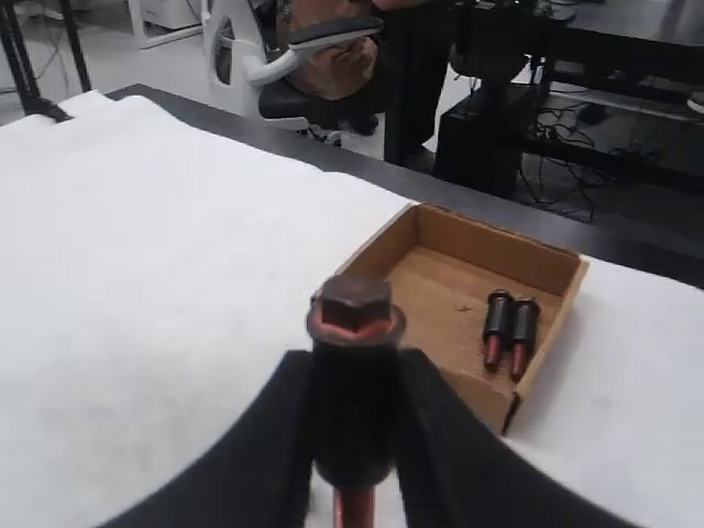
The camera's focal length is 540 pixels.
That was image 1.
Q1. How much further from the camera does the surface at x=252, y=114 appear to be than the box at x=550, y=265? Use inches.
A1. Roughly 43 inches farther from the camera.

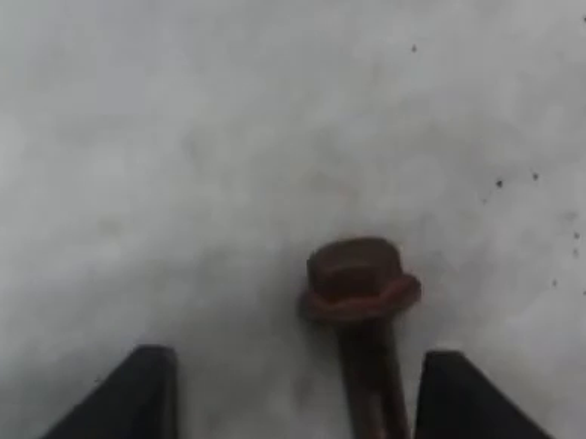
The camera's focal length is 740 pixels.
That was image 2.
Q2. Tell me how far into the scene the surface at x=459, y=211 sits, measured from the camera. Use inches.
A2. Around 6 inches.

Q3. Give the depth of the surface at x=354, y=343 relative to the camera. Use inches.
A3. It's 5 inches away.

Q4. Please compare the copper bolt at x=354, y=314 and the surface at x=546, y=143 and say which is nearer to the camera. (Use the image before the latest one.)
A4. The copper bolt at x=354, y=314 is nearer the lens.

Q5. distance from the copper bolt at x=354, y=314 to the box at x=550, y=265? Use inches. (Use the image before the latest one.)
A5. They're about 14 inches apart.

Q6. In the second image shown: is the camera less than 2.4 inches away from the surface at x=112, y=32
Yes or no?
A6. No

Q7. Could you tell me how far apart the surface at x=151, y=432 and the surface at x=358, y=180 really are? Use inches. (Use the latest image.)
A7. About 2 inches apart.

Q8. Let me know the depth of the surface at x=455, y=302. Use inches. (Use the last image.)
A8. Close to 6 inches.

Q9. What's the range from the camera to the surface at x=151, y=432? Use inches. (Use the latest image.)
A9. 4 inches from the camera.

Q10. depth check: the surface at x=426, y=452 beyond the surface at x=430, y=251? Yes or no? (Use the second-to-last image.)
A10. No

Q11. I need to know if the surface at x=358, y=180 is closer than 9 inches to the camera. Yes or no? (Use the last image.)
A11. Yes

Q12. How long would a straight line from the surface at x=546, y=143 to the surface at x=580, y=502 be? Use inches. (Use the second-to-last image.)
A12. The distance is about 85 inches.

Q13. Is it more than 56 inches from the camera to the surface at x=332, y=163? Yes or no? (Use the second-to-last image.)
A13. No

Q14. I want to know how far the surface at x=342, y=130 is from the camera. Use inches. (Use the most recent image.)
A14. It's about 5 inches away.

